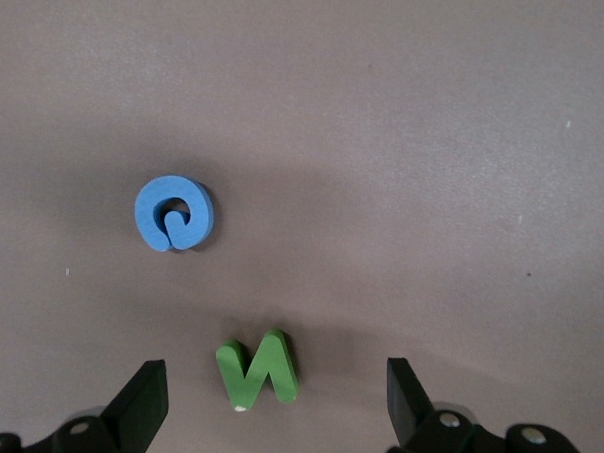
Find the depth of the blue round letter. Answer in centimetres. Answer in JSON. -> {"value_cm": 16.0}
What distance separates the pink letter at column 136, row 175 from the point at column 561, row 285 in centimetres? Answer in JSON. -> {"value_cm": null}
Along the viewing direction, how far away is the point at column 452, row 352 in centimetres? Answer in JSON. -> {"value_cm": 17.0}
In the actual world, the tape at column 404, row 278 is how far from the point at column 327, row 70 in centimetres? Answer in JSON. -> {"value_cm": null}
From the camera, how far is the point at column 278, row 210 in centimetres? Answer in JSON. -> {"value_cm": 16.6}
